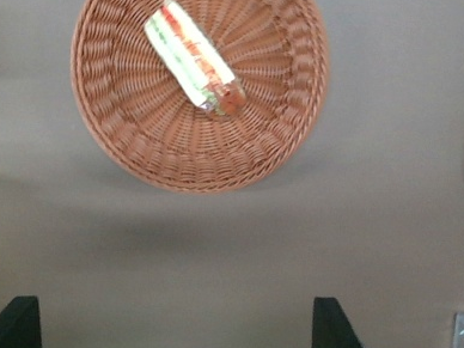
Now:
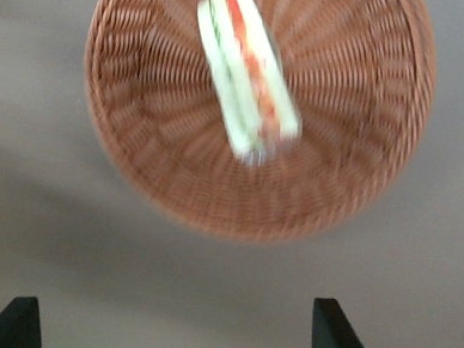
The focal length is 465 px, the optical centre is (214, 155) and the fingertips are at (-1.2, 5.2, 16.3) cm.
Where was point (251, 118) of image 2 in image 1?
[201, 81]
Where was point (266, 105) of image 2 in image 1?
[207, 68]
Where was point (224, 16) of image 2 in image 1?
[163, 23]
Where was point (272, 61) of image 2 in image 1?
[205, 43]
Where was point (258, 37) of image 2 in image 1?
[191, 29]
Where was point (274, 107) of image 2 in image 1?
[214, 69]
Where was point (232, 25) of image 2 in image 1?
[170, 27]
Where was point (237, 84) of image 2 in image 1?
[184, 62]
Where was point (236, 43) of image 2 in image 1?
[176, 37]
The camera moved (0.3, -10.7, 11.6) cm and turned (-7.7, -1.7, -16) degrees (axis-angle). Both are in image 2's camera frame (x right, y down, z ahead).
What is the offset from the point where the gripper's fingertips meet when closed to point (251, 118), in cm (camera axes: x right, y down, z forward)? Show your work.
Same point in image 1: (201, 81)
Lens distortion: small
Without the rotation = (201, 81) rotated by (7.7, 1.7, 16) degrees = (245, 17)
Parallax in y = 17 - 118 = -101 px
Pixels from centre = 17 - 155 = -138 px
Depth = (focal length * move down - pixels from centre * move ahead) / parallax = (465 * (-10.7) - (-138) * 11.6) / (-101) = (-4975.5 - (-1600.8)) / (-101) = -3374.7 / (-101) = 33.4 cm
Right of the camera = (x - centre x) * depth / focal length = (251 - 214) * 33.4 / 465 = 2.7 cm
Down from the camera = (y - centre y) * depth / focal length = (118 - 155) * 33.4 / 465 = -2.7 cm
Offset = (right, down, depth) - fingertips = (2.7, -2.7, 33.4) - (-1.2, 5.2, 16.3) = (3.9, -7.9, 17.1) cm
If I closed now, would that point be between the fingertips? no
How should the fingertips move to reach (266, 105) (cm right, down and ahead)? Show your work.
Same point in image 1: (207, 68)
Lens distortion: small
Without the rotation = (207, 68) rotated by (7.7, 1.7, 16) degrees = (255, 5)
Parallax in y = 5 - 105 = -100 px
Pixels from centre = 5 - 155 = -150 px
Depth = (focal length * move down - pixels from centre * move ahead) / parallax = (465 * (-10.7) - (-150) * 11.6) / (-100) = (-4975.5 - (-1740)) / (-100) = -3235.5 / (-100) = 32.4 cm
Right of the camera = (x - centre x) * depth / focal length = (266 - 214) * 32.4 / 465 = 3.6 cm
Down from the camera = (y - centre y) * depth / focal length = (105 - 155) * 32.4 / 465 = -3.5 cm
Offset = (right, down, depth) - fingertips = (3.6, -3.5, 32.4) - (-1.2, 5.2, 16.3) = (4.8, -8.7, 16.1) cm
If I closed now, would that point be between the fingertips? no
